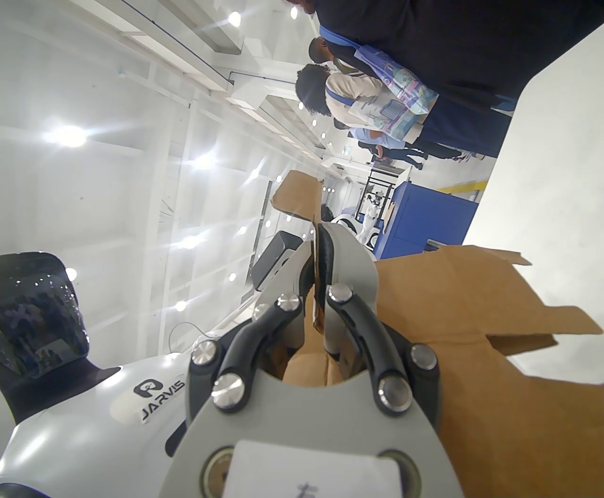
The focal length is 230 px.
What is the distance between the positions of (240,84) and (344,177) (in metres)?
3.951

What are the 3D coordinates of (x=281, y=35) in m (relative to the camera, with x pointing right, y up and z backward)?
(-0.668, 3.850, -4.219)

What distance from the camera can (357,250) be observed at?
10.3 cm

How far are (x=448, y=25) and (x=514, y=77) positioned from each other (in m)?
0.308

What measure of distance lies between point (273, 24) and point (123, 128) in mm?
3276

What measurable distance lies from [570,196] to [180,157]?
4.848 m

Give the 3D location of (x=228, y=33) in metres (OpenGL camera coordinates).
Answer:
(-1.527, 3.491, -3.730)

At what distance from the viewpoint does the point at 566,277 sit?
1.008 feet

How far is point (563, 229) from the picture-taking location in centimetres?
34.0

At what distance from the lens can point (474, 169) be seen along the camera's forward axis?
2251 millimetres

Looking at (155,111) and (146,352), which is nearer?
(155,111)

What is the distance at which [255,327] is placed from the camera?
7.4 cm

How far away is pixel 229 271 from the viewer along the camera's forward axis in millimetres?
5783

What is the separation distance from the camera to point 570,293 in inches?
11.53

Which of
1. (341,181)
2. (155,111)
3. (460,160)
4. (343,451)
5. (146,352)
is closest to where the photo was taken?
(343,451)

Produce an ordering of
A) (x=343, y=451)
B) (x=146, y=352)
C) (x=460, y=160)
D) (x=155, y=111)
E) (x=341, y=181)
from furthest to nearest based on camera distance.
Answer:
(x=341, y=181) > (x=146, y=352) > (x=155, y=111) > (x=460, y=160) > (x=343, y=451)

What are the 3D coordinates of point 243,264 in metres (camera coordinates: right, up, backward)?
(-1.937, -0.825, -6.137)

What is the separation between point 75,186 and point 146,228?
3.741 feet

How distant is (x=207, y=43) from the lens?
3.917 meters

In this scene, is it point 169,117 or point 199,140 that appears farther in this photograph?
point 199,140

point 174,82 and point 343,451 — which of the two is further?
point 174,82

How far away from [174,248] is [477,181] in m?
4.792

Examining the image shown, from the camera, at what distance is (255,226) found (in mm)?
6322
